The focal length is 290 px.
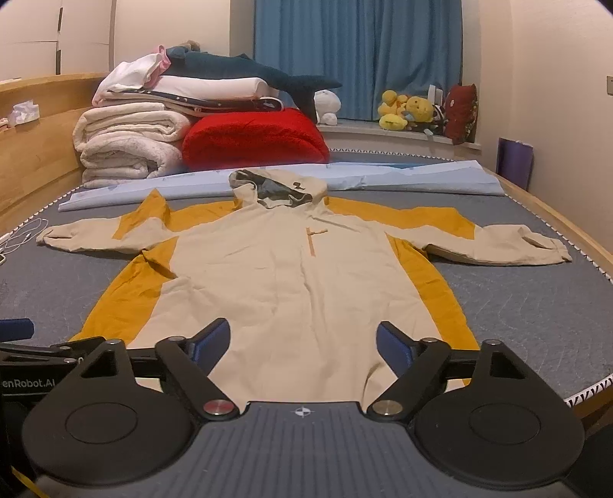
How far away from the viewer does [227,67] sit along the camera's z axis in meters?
1.02

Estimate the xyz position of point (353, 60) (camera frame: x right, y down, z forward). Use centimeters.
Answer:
(36.4, -148.8, 177.1)

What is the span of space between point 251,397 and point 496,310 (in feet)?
1.34

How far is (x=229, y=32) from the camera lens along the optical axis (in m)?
1.18

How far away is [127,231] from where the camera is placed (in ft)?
2.04

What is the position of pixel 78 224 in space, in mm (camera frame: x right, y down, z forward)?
(-689, -102, 668)

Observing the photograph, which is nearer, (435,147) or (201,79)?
(201,79)

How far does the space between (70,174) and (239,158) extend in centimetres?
88.0

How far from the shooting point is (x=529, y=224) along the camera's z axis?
0.73 metres

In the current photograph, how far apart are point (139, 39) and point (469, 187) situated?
195.7cm

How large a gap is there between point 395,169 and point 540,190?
0.89m

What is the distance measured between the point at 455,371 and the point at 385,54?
2364 mm

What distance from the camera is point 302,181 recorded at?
825mm

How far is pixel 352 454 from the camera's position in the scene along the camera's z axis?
43 millimetres

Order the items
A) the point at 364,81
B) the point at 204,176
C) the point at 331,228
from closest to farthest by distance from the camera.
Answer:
the point at 331,228
the point at 204,176
the point at 364,81

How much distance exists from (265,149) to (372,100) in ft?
4.51

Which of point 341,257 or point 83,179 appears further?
point 83,179

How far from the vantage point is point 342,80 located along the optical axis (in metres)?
1.86

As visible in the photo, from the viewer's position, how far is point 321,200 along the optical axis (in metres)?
0.75

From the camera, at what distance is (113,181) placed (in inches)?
40.76

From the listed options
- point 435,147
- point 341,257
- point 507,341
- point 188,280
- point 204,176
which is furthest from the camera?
point 435,147

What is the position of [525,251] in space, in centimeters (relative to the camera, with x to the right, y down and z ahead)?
(54.5, -1.6, 55.5)
